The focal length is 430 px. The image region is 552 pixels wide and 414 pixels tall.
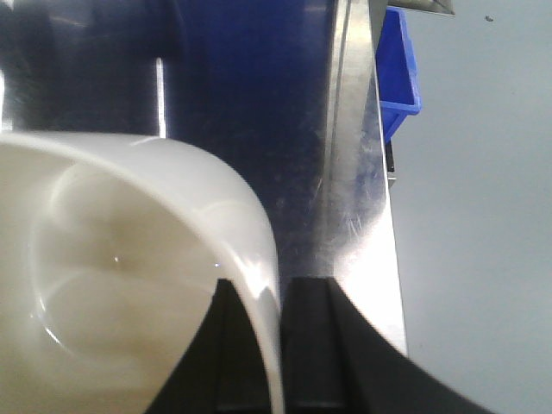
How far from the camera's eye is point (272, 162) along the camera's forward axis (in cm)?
36.1

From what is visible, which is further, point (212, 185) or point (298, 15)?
point (298, 15)

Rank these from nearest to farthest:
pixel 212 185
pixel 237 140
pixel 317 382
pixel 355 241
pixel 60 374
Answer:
1. pixel 317 382
2. pixel 212 185
3. pixel 60 374
4. pixel 355 241
5. pixel 237 140

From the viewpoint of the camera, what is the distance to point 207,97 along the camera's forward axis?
0.397m

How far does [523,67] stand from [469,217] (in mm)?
681

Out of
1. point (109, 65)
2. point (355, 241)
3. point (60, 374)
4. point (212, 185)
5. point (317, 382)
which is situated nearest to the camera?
point (317, 382)

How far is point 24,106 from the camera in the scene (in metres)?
0.393

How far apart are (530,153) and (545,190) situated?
13.1 centimetres

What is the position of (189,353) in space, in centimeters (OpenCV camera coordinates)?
(-1.6, 3.0, 8.0)

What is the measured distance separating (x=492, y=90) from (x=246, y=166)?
4.385 feet

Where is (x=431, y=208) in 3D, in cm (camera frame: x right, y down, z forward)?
(42.7, 4.2, 117.3)

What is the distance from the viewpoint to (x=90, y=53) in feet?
1.417

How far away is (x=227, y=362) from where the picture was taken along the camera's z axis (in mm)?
79

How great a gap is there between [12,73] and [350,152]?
1.091 feet

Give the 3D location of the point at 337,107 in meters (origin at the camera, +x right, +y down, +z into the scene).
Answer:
(0.057, -0.079, 0.393)

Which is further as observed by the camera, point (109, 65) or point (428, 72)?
point (428, 72)

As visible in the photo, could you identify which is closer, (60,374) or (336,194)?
(60,374)

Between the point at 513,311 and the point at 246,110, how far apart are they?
969 mm

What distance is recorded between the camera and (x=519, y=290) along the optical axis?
3.524ft

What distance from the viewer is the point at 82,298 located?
16.4 centimetres

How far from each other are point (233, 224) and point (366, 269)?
0.235 meters

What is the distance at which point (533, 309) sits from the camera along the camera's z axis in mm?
1053

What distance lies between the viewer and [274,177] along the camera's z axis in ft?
1.160
